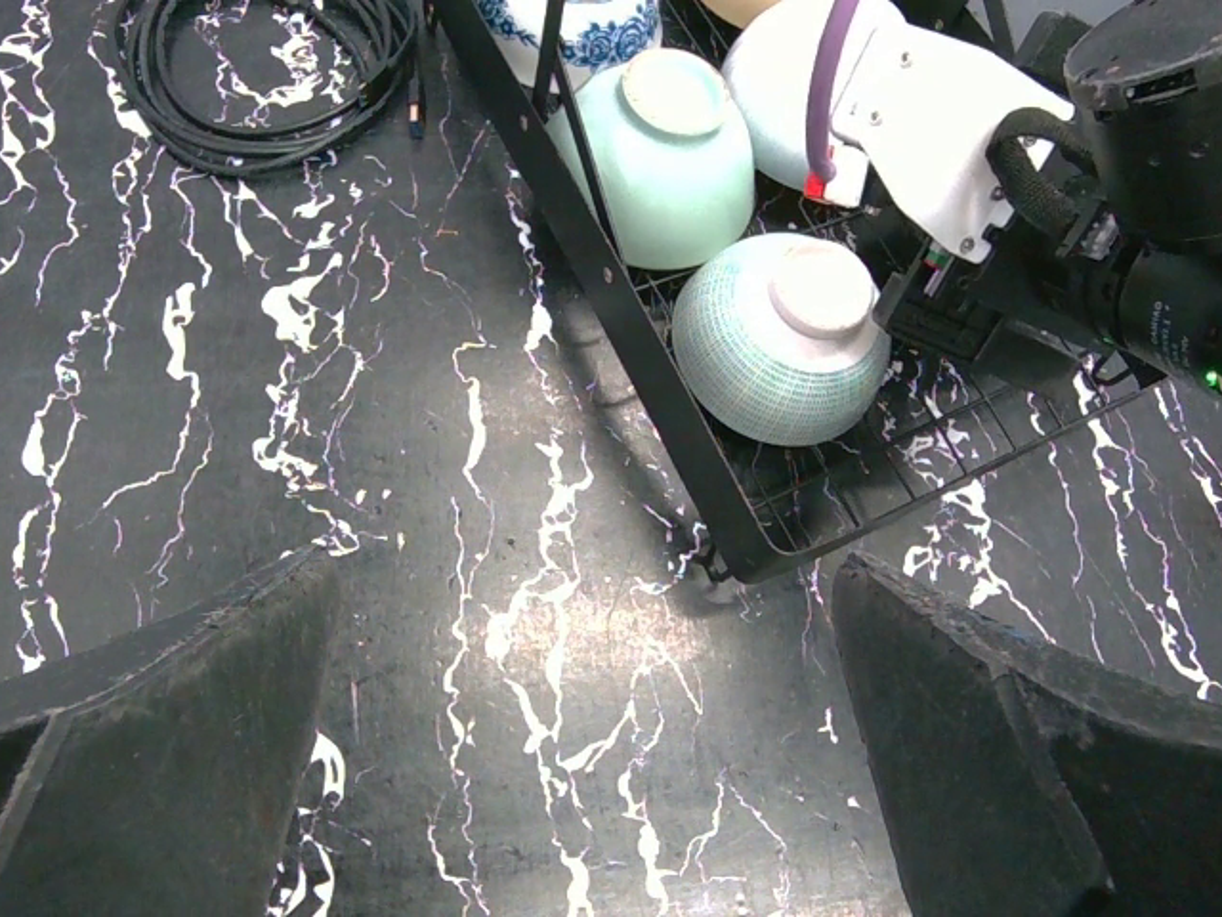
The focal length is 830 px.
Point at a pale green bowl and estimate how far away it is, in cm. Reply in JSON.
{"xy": [665, 132], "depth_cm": 38.0}
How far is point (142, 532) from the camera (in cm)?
36.5
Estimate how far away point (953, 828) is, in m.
0.10
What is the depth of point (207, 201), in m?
0.43
